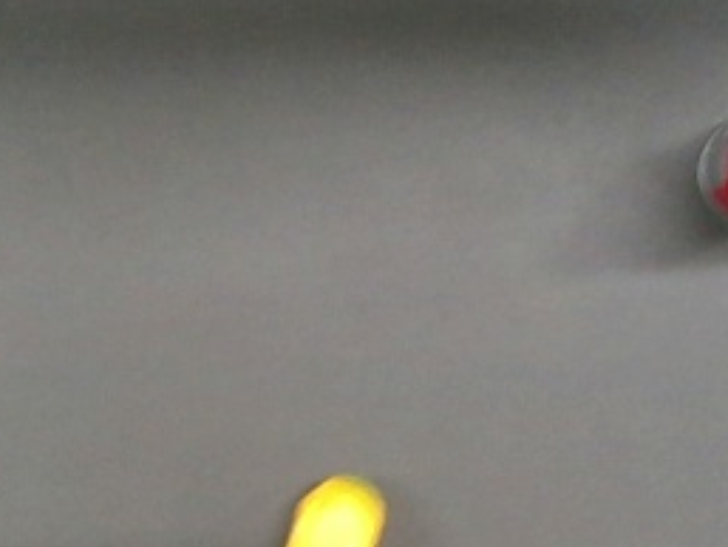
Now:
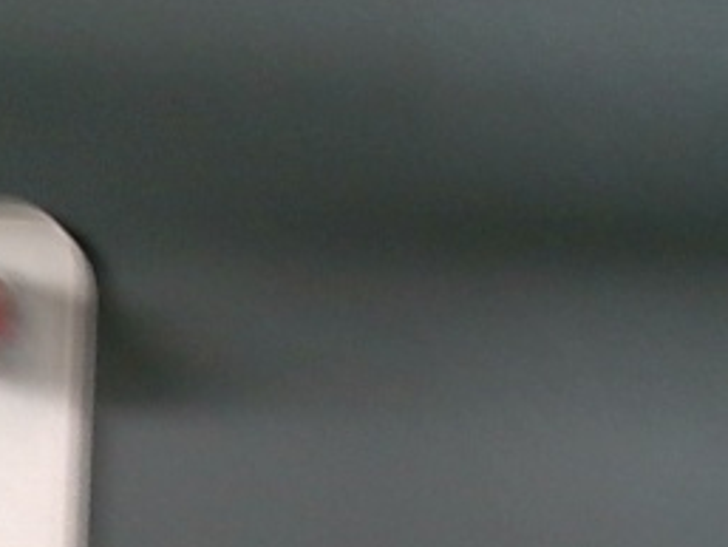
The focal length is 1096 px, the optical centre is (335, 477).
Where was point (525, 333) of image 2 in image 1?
[52, 142]
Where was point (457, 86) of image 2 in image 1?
out of view
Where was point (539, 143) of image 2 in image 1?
out of view
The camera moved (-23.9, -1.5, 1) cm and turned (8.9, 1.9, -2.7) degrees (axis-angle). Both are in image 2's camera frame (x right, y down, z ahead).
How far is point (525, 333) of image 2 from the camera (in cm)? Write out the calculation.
In image 1: (52, 142)
Lens distortion: small
With the camera's turn undone = (52, 142) rotated by (-8.9, -1.9, 2.7) degrees = (35, 306)
Shift in x = 35 − 525 = -490 px
Pixels from centre = 35 − 335 = -300 px
Depth = (focal length × move right − pixels from centre × move ahead) ÷ shift = (1096 × (-23.9) − (-300) × 1) ÷ (-490) = (-26194.4 − (-300)) ÷ (-490) = -25894.4 ÷ (-490) = 52.8 cm
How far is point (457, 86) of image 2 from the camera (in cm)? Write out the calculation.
In image 1: out of view, so can't triangulate
Estimated depth ≈ 52.4 cm
